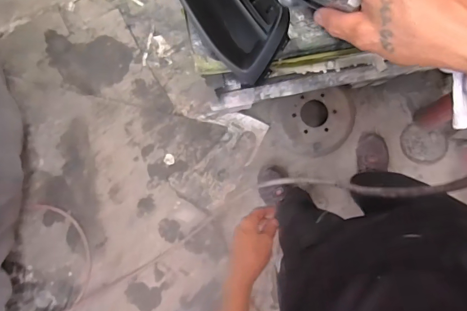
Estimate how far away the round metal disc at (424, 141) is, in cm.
129.0
